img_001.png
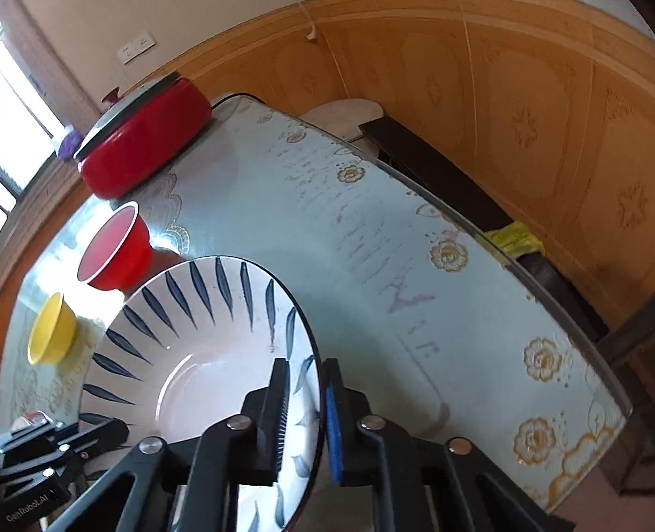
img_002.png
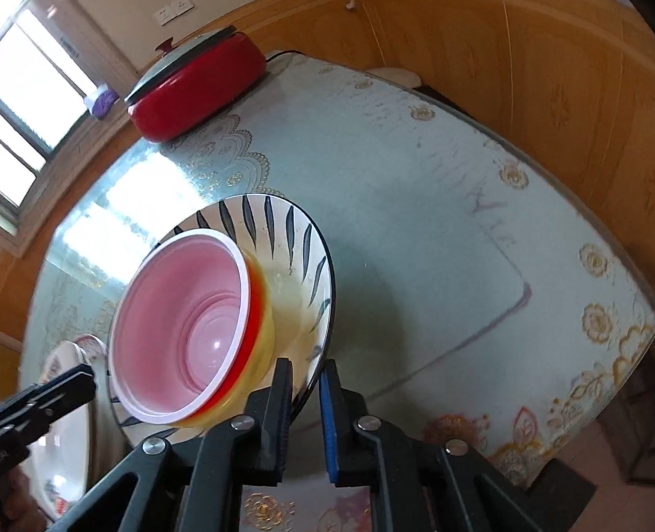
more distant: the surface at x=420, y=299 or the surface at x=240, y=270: the surface at x=420, y=299
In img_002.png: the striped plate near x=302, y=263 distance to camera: 16.0cm
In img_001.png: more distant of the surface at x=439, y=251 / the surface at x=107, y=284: the surface at x=107, y=284
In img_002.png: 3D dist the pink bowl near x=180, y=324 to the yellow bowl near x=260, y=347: 8.6cm
